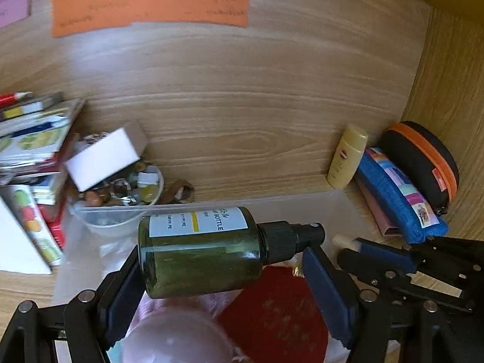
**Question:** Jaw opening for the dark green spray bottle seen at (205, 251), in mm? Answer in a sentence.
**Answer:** The real width of the dark green spray bottle seen at (205, 251) is roughly 38 millimetres.

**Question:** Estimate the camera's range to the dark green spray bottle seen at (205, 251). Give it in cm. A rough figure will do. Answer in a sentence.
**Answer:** The camera sees the dark green spray bottle seen at (205, 251) at a depth of 9 centimetres.

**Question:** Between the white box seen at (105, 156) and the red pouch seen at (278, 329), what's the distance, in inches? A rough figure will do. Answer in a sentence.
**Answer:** The red pouch seen at (278, 329) lies at a distance from the white box seen at (105, 156) of about 8 inches.

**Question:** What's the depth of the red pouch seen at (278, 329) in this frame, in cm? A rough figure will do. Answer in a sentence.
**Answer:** From the viewpoint of this photo, the red pouch seen at (278, 329) is 11 centimetres away.

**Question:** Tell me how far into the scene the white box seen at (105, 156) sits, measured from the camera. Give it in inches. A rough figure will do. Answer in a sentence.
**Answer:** The range from the camera to the white box seen at (105, 156) is 8 inches.

